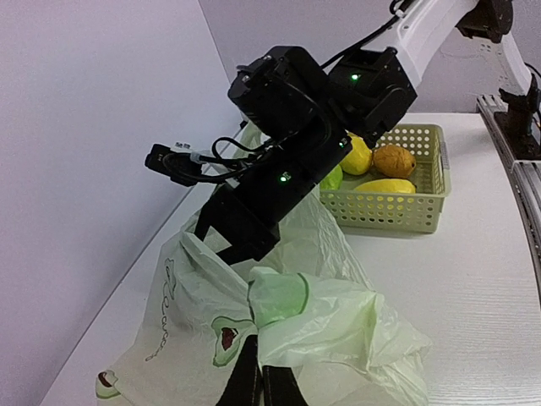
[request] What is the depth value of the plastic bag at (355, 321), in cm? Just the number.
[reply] 9.3
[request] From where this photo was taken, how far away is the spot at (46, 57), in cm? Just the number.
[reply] 36.6
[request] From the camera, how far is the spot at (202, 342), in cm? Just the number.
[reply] 35.8
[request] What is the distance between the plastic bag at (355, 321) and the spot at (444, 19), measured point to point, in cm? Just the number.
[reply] 30.1
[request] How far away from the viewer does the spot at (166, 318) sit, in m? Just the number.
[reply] 0.404
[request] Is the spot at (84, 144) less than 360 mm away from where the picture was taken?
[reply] No
